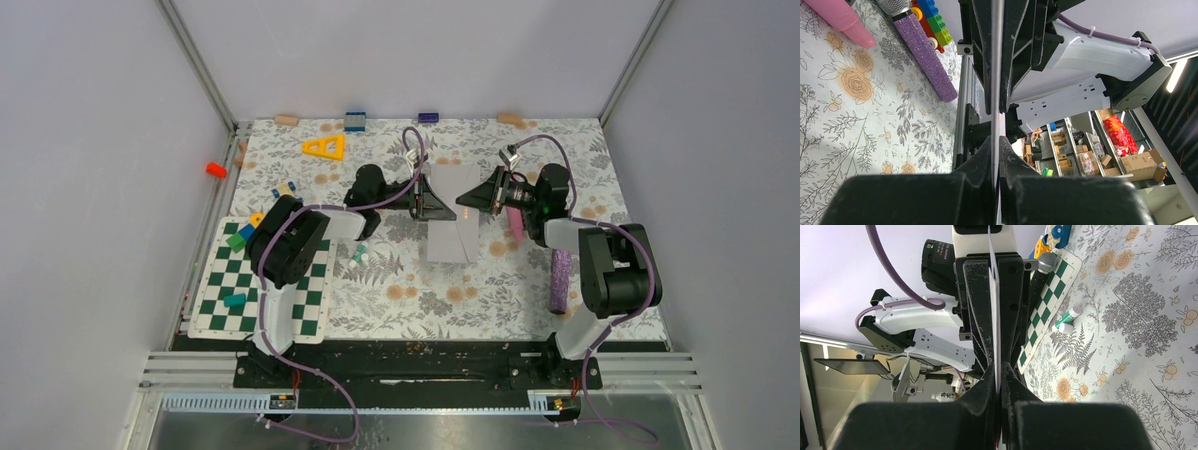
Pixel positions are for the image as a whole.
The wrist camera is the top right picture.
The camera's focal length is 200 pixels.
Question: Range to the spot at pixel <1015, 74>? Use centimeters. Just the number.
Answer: 16.7

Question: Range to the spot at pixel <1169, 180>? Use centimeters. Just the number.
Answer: 350.4

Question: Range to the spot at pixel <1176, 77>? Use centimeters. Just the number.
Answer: 320.8

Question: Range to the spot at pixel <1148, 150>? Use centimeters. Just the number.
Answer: 378.3

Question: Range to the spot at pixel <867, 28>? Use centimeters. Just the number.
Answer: 30.0

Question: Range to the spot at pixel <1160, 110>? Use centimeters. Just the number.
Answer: 374.8

